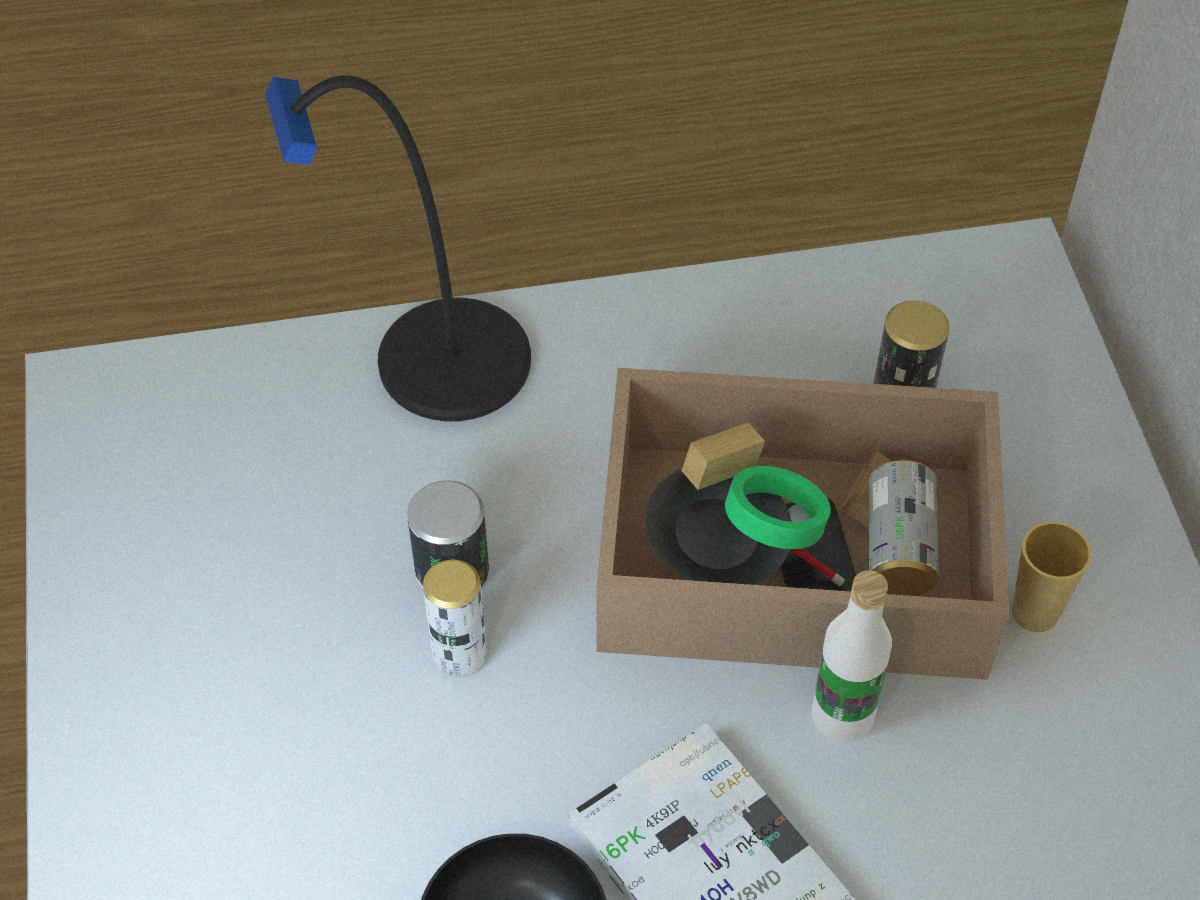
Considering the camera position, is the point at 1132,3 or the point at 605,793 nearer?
the point at 605,793

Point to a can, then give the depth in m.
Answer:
(455, 617), 1.782 m

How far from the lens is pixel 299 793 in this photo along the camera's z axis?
1.802 m

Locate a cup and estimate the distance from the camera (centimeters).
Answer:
[1055,561], 188.3 centimeters

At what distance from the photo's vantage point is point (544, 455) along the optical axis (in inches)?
79.94

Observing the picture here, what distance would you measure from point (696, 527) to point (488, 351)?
343 millimetres

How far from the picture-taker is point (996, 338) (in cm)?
212.4

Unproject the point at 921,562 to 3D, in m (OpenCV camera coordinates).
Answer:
(0.304, 0.106, 1.828)

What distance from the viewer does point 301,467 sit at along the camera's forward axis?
202.1cm

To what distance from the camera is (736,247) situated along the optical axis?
329.8cm

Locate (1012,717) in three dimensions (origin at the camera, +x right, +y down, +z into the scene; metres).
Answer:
(0.394, 0.255, 1.849)

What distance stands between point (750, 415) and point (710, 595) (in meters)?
0.252

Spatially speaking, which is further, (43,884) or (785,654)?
(785,654)

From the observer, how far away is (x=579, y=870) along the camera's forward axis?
1718 millimetres

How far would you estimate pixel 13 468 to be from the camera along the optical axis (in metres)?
3.025

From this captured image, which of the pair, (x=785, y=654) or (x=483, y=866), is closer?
(x=483, y=866)

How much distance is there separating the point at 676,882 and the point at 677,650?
0.800ft

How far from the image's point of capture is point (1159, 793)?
1802 millimetres

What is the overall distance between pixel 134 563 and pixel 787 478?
66.1cm
